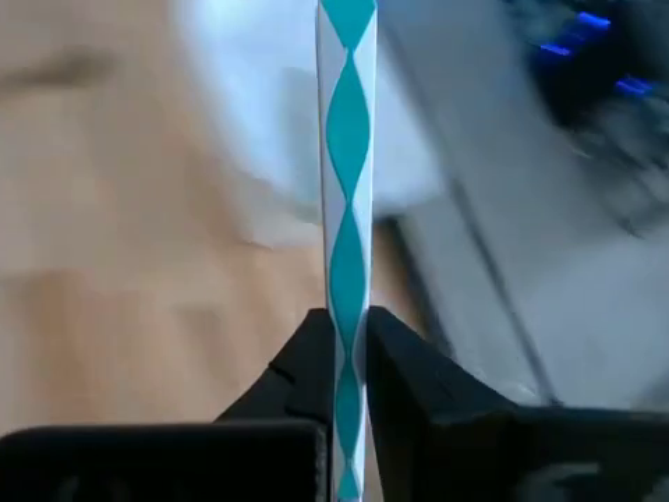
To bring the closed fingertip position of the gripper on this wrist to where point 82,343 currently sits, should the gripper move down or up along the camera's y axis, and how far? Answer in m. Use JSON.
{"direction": "down", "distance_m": 0.034}

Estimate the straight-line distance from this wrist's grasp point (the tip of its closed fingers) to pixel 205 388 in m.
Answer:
0.20

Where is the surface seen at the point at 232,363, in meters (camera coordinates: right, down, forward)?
(-0.067, 0.073, 0.289)

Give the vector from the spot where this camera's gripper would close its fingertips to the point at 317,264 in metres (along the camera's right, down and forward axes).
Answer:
(-0.017, -0.008, 0.243)

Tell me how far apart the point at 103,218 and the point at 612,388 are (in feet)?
7.80

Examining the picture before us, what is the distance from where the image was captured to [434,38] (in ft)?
7.49

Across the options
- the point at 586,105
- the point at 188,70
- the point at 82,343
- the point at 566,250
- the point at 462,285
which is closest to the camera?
the point at 82,343

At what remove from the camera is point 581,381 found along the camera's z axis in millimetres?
1990

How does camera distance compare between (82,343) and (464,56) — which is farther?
(464,56)

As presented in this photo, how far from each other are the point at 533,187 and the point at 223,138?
2.24 m

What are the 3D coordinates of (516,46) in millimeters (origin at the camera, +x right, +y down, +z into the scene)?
(1076, -1215, 2743)

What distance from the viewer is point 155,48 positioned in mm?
337

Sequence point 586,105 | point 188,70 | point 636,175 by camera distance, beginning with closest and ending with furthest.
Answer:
1. point 188,70
2. point 586,105
3. point 636,175

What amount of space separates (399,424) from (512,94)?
276.9cm

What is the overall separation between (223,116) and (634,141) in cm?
309.6

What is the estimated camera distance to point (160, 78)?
0.33 m

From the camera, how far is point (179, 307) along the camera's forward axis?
282mm

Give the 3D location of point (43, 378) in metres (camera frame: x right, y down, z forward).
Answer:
(-0.155, 0.068, 0.229)

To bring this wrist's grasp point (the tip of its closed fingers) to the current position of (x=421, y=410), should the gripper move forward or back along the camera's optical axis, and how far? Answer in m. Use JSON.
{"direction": "back", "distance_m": 0.049}

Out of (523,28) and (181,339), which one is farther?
(523,28)

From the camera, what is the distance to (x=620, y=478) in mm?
37

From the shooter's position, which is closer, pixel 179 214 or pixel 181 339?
pixel 181 339

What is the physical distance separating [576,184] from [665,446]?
112.09 inches

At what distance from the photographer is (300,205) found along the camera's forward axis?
1.174ft

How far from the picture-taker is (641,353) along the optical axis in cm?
232.5

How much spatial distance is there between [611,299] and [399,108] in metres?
2.44

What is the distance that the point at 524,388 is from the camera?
1784 millimetres
